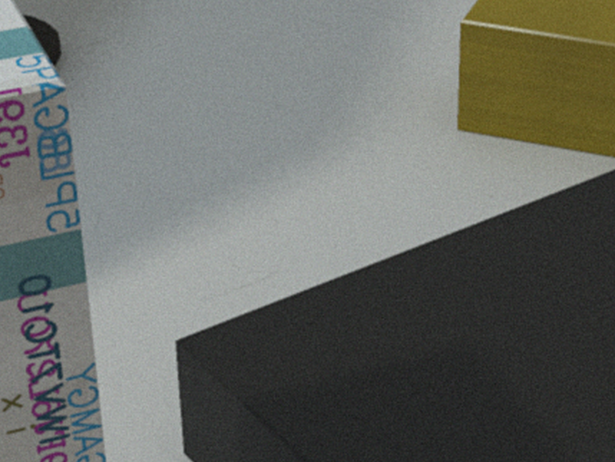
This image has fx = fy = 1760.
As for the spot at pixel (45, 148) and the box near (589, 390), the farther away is the box near (589, 390).
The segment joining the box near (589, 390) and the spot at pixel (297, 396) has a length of 7.5 cm.
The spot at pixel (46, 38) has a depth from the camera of 69.7 cm.
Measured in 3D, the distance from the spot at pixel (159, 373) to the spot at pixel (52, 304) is 23.4 cm.
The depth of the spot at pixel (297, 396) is 44.9 cm.
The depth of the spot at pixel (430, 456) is 42.7 cm.
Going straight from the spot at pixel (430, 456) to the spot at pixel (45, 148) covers 17.8 cm.
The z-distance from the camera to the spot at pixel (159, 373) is 52.5 cm.
